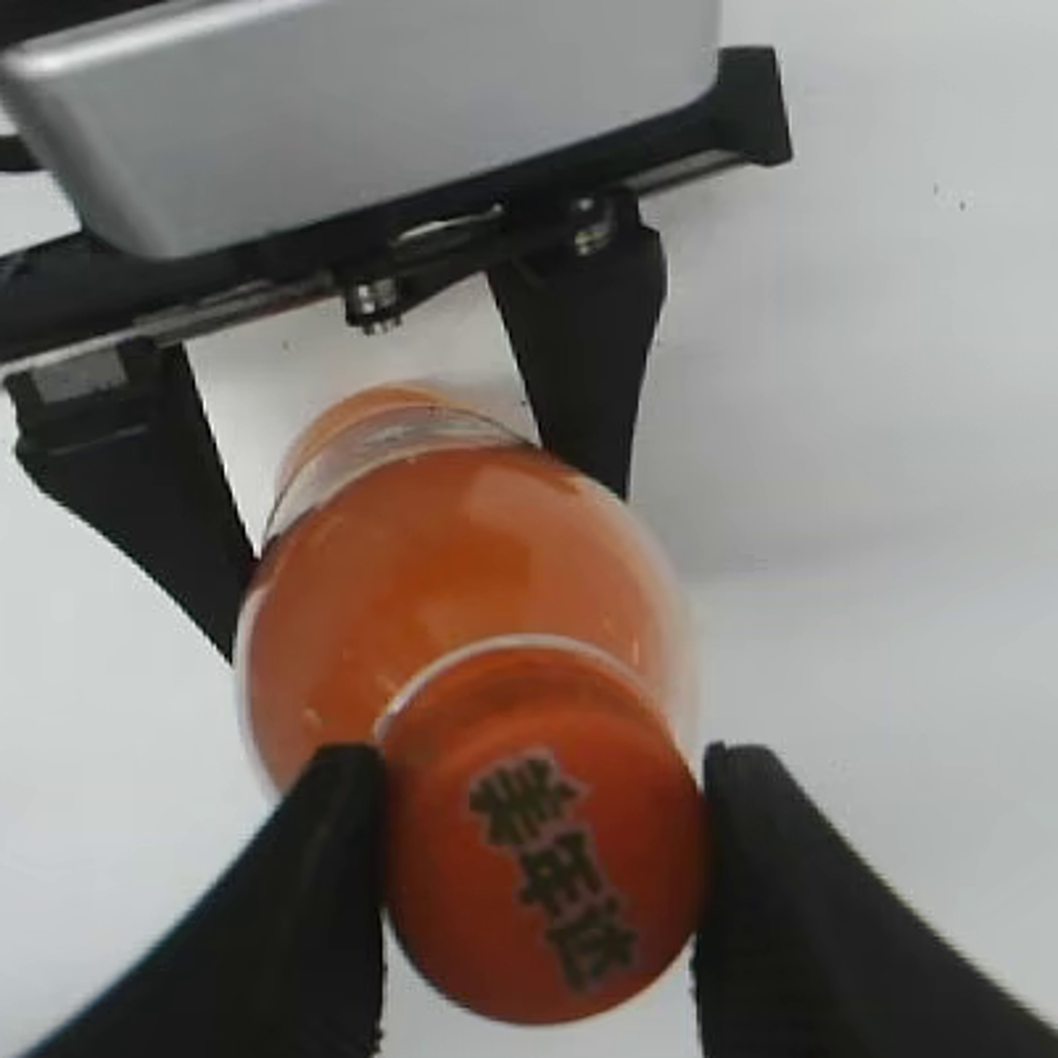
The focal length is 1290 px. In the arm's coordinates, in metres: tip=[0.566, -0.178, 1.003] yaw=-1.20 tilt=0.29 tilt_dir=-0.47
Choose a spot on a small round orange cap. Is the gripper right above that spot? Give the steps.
Small round orange cap: at (550, 874)
Going straight down, the gripper lands at: (547, 857)
Error right in the picture: about -0.003 m
Error up in the picture: about 0.003 m
Picture right, in the arm's axes = (cos(yaw), sin(yaw)) = (cos(-1.20), sin(-1.20)) = (0.362, -0.932)
Picture up, in the arm's axes = (-sin(yaw), cos(yaw)) = (0.932, 0.362)
Move = error right * picture right + error up * picture up = -0.003 * (0.362, -0.932) + 0.003 * (0.932, 0.362) = (0.002, 0.004) m
Target = tip + move = (0.566, -0.178) + (0.002, 0.004) = (0.568, -0.174) m
Distance to move = sqrt(0.002^2 + 0.004^2) = 0.004 m
Lined up (within 0.02 m)? 0.004 < 0.02, so yes
